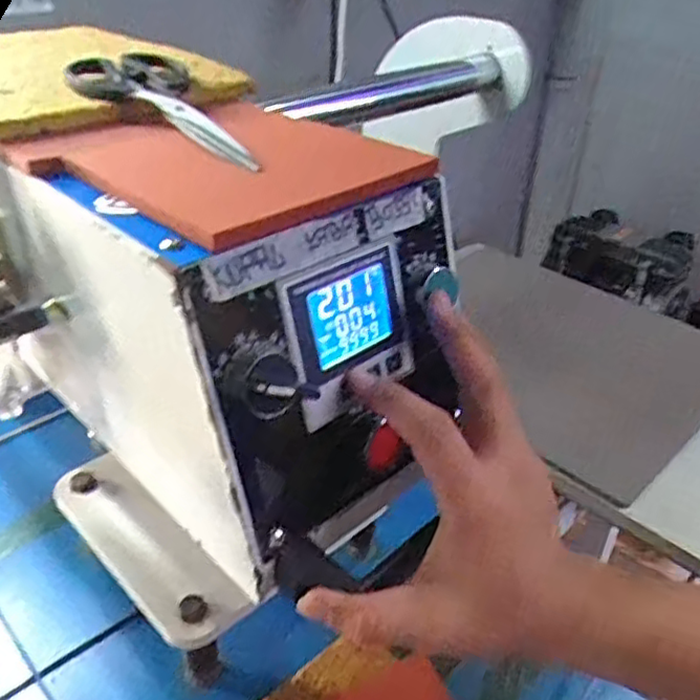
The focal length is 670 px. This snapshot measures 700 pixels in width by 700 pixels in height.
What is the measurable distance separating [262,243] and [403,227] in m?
0.086

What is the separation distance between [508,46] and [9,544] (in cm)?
78.4

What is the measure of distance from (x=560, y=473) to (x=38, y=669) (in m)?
0.509

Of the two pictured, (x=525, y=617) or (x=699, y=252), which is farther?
(x=699, y=252)

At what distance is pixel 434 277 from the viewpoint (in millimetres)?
330

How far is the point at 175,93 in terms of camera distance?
0.386 metres

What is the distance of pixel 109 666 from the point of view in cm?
45.7

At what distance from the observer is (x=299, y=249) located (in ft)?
0.924

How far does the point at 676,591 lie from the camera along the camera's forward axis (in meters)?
0.322

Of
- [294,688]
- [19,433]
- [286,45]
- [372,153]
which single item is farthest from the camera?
[286,45]

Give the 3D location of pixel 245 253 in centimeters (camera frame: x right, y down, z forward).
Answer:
(-4.1, -3.8, 26.4)

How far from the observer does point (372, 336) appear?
1.053 ft

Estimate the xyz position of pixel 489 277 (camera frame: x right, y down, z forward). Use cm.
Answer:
(24.3, -12.7, 116.6)

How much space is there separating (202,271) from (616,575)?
0.240 m

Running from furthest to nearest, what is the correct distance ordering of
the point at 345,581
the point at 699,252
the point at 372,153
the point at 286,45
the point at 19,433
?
the point at 699,252 → the point at 286,45 → the point at 19,433 → the point at 372,153 → the point at 345,581

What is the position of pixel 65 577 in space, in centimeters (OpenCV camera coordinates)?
(-21.9, 17.5, 51.6)

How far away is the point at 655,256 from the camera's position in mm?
1401

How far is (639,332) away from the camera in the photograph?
1.024 meters

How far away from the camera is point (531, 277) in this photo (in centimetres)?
110.8

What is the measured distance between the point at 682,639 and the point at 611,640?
0.033m

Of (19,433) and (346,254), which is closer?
(346,254)

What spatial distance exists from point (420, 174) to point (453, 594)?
19.3 cm

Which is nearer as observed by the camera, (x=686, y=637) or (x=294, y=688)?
(x=686, y=637)
